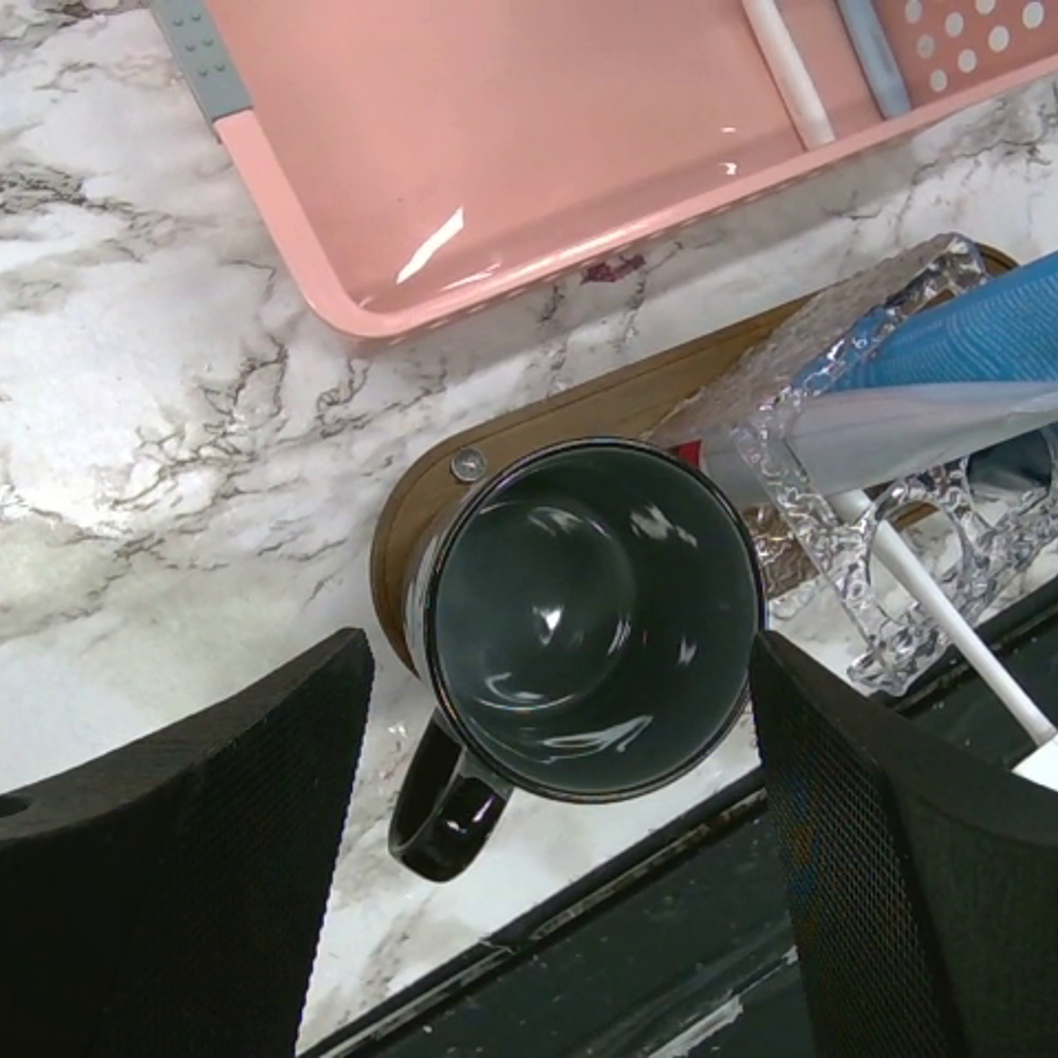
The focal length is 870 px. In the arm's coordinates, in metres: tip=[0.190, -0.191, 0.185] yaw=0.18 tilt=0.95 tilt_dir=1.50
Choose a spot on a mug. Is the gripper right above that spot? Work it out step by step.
Mug: at (580, 618)
Going straight down, the gripper lands at: (439, 614)
Error right in the picture ≈ 0.047 m
Error up in the picture ≈ -0.002 m
Picture right, in the arm's axes = (cos(yaw), sin(yaw)) = (cos(0.18), sin(0.18)) = (0.984, 0.179)
Picture up, in the arm's axes = (-sin(yaw), cos(yaw)) = (-0.179, 0.984)
Move = error right × picture right + error up × picture up = 0.047 × (0.984, 0.179) + (-0.002) × (-0.179, 0.984) = (0.047, 0.006) m
New position = tip + move = (0.190, -0.191) + (0.047, 0.006) = (0.237, -0.185) m
Length of the move = √(0.047² + 0.006²) = 0.047 m
Lined up (within 0.02 m)? 0.047 ≥ 0.02, so no
